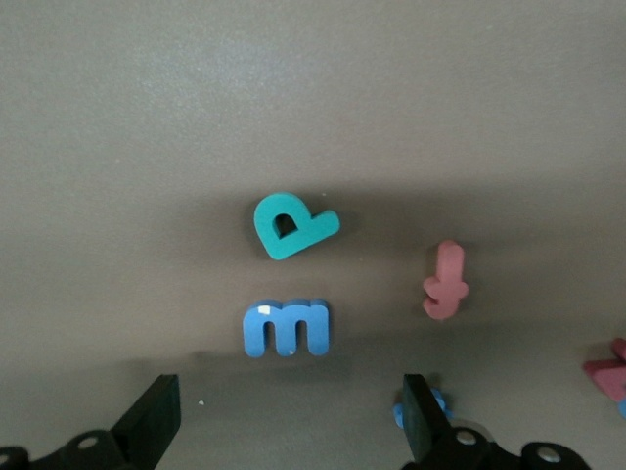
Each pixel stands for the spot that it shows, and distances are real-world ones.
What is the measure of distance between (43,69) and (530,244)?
0.695ft

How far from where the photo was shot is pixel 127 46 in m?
0.143

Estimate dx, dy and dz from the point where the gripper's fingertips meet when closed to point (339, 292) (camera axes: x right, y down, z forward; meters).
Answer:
(0.021, -0.039, 0.005)

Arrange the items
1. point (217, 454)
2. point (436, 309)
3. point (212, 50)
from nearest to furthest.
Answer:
point (212, 50), point (436, 309), point (217, 454)

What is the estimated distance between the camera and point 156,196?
0.513 feet

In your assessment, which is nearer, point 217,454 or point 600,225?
point 600,225

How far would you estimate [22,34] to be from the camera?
141mm

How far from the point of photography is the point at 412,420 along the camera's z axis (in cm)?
13.3

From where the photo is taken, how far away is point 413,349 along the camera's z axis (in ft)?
0.583

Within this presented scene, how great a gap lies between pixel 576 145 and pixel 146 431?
7.72 inches

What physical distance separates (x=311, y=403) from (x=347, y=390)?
1.9 centimetres

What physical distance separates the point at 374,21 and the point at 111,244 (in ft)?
0.457

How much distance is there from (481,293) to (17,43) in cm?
21.4

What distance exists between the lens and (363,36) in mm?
145

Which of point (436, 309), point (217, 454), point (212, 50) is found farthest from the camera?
point (217, 454)

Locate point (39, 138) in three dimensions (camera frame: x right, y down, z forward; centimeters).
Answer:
(-11.0, -4.0, 14.9)

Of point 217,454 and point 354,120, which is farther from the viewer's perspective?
point 217,454

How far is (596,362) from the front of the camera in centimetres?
18.2

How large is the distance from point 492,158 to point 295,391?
0.450ft

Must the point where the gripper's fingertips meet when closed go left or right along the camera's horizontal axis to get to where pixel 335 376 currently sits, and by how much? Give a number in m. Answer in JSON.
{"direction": "right", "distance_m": 0.020}

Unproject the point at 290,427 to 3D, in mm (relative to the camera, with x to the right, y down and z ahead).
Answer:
(-12, 92, 185)

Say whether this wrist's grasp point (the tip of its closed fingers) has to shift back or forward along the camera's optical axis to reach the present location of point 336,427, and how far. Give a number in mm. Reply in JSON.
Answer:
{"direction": "forward", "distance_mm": 22}

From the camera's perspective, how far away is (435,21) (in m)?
0.144

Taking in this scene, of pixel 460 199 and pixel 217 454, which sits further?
pixel 217 454

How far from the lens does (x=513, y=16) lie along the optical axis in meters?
0.145

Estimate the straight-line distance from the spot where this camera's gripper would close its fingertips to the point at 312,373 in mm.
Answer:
17

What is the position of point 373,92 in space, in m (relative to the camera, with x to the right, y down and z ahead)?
(0.023, -0.058, 0.150)
